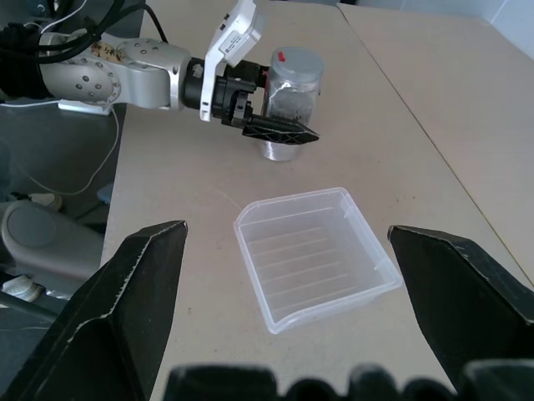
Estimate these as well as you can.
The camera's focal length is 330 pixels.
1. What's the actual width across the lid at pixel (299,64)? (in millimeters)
49 millimeters wide.
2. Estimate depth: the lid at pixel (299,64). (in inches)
I'd say 11.7 inches.
